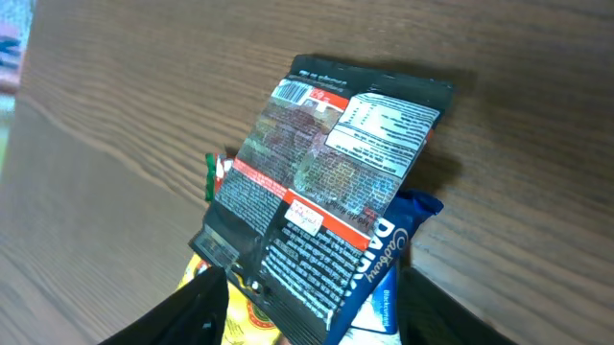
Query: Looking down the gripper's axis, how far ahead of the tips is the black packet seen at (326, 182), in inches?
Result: 3.4 inches
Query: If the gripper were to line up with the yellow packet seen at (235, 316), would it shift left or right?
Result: left
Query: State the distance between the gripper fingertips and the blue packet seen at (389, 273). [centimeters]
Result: 9.3 centimeters
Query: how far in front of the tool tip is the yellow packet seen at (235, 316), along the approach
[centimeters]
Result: 6.7 centimeters
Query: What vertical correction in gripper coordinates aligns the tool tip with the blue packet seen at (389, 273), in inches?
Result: 2.1 inches down
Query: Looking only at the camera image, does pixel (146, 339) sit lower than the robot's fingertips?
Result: yes
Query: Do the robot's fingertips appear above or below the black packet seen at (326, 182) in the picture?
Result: below
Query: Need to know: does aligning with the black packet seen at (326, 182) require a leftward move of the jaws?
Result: no
